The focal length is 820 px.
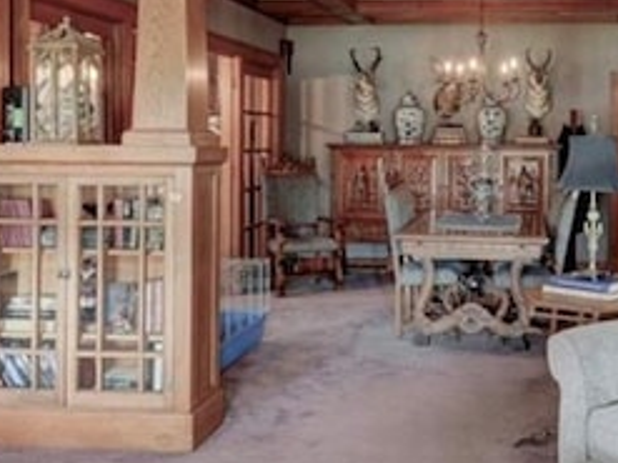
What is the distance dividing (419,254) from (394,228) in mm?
566

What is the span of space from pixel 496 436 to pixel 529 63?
4.91 meters

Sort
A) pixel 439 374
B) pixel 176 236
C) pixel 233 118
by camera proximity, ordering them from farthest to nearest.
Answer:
pixel 233 118 > pixel 439 374 > pixel 176 236

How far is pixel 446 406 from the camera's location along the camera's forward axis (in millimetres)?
3941

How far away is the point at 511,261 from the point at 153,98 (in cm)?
248

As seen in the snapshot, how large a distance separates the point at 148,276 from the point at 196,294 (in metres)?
0.21

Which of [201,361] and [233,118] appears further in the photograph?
[233,118]

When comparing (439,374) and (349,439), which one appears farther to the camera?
(439,374)

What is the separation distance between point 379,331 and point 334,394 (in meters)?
1.40

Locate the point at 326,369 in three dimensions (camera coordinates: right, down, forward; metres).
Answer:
(0.11, 0.77, 4.67)

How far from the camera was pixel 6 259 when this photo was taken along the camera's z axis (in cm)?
370

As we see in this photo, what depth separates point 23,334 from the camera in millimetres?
3667

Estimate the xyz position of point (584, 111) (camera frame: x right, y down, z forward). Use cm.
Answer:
(271, -118, 773)

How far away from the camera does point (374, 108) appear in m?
7.83

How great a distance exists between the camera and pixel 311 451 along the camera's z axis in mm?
3426

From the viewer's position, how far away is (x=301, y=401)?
4103 mm

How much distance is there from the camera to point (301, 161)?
817cm

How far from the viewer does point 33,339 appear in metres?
3.64

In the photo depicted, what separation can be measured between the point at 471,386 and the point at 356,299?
8.29 feet

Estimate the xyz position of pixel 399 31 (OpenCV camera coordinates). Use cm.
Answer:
(91, -200, 801)

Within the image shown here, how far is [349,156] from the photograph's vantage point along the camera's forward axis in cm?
765

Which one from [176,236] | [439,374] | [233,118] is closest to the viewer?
[176,236]
